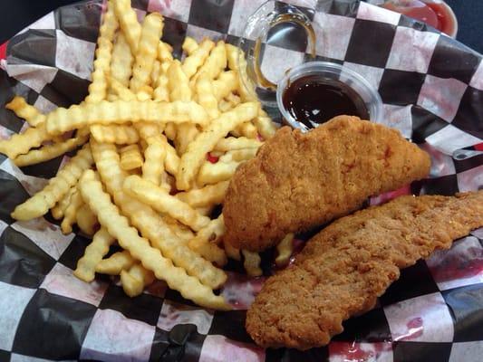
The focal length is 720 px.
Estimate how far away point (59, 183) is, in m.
0.39
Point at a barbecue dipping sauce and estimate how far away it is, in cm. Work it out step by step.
Position in the image: (322, 100)
Opposite edges: (282, 97), (364, 104)
Size in the image = √((364 − 282)² + (104 − 97)²) = 82 px
Physical size ≈ 5.2 cm
Depth = focal length × physical size / size in the image = 720 × 5.2 / 82 = 45.7 cm
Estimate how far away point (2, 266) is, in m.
0.37
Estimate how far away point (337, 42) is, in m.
0.48
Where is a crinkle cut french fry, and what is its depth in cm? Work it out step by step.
Position in the image: (124, 115)
Opposite edges: (41, 126), (204, 109)
Size in the image = √((204 − 41)² + (126 − 109)²) = 164 px
Physical size ≈ 8.8 cm
Depth = focal length × physical size / size in the image = 720 × 8.8 / 164 = 38.6 cm
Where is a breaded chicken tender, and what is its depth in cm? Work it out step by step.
Position in the image: (315, 179)
Opposite edges: (225, 215), (411, 143)
Size in the image = √((411 − 225)² + (215 − 143)²) = 199 px
Physical size ≈ 10.5 cm
Depth = focal length × physical size / size in the image = 720 × 10.5 / 199 = 38.0 cm
